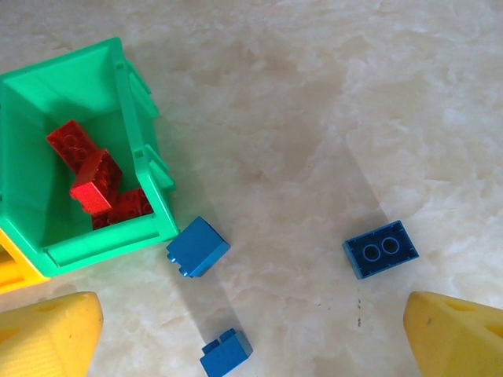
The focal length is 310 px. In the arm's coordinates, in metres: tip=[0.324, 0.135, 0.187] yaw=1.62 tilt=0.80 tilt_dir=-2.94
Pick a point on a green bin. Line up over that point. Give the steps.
Green bin: pixel (150, 168)
Where the gripper would land: (285, 304)
Offset right in the picture ≈ -0.093 m
Offset up in the picture ≈ 0.099 m
Picture right, in the arm's axes = (cos(yaw), sin(yaw)) = (cos(1.62), sin(1.62)) = (-0.049, 0.999)
Picture up, in the arm's axes = (-sin(yaw), cos(yaw)) = (-0.999, -0.049)
Move = offset right · picture right + offset up · picture up = -0.093 · (-0.049, 0.999) + 0.099 · (-0.999, -0.049) = (-0.094, -0.098) m
Target = tip + move = (0.324, 0.135) + (-0.094, -0.098) = (0.230, 0.037) m
Length of the move = √((-0.094)² + (-0.098)²) = 0.136 m
Lined up before the move (within 0.02 m)? 0.136 ≥ 0.02, so no
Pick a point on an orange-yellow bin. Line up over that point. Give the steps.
Orange-yellow bin: pixel (12, 275)
Where the gripper would land: (285, 304)
Offset right in the picture ≈ -0.225 m
Offset up in the picture ≈ 0.024 m
Picture right, in the arm's axes = (cos(yaw), sin(yaw)) = (cos(1.62), sin(1.62)) = (-0.049, 0.999)
Picture up, in the arm's axes = (-sin(yaw), cos(yaw)) = (-0.999, -0.049)
Move = offset right · picture right + offset up · picture up = -0.225 · (-0.049, 0.999) + 0.024 · (-0.999, -0.049) = (-0.013, -0.226) m
Target = tip + move = (0.324, 0.135) + (-0.013, -0.226) = (0.311, -0.091) m
Length of the move = √((-0.013)² + (-0.226)²) = 0.226 m
Lined up before the move (within 0.02 m)? 0.226 ≥ 0.02, so no
